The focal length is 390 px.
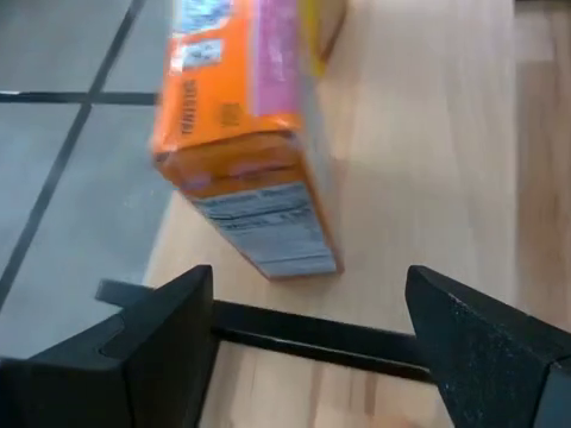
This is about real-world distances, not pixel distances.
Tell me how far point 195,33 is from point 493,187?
0.539ft

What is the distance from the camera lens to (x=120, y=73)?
1.830m

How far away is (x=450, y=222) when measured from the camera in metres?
0.197

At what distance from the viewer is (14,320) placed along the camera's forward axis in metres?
1.401

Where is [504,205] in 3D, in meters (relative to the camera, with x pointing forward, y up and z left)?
(0.195, 0.005, -0.111)

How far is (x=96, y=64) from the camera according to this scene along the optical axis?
6.244 feet

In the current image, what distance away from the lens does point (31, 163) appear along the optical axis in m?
1.726

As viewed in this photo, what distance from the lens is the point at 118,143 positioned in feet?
5.376

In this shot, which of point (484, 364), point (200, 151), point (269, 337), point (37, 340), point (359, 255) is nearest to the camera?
point (484, 364)

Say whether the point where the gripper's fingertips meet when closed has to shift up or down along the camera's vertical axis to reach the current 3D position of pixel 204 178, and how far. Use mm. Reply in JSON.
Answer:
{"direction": "up", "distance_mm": 30}

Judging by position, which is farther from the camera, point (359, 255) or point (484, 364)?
point (359, 255)

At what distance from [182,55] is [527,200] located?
1.098 ft

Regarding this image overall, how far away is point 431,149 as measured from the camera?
21.7cm

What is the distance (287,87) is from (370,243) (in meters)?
0.120

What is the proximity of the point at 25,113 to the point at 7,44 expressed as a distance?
64.6cm

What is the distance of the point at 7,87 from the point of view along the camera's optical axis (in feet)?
6.612

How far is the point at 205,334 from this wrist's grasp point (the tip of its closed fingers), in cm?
3.3

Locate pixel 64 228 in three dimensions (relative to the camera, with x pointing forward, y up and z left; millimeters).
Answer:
(1518, -59, 883)

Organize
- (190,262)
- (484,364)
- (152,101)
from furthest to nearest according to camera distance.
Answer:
(152,101) > (190,262) > (484,364)

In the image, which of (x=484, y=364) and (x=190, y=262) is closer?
(x=484, y=364)

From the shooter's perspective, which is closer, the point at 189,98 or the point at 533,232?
the point at 189,98

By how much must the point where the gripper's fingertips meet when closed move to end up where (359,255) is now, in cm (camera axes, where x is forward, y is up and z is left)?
(9.1, -0.1, -3.0)

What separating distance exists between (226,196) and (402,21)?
214 mm

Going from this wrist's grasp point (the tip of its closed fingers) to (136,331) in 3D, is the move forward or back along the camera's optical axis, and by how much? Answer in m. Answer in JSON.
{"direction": "back", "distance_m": 0.043}

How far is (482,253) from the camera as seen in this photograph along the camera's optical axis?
0.616 ft

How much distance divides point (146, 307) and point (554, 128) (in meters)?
0.409

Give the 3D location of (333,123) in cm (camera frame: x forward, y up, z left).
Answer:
(23.9, 5.6, -3.0)
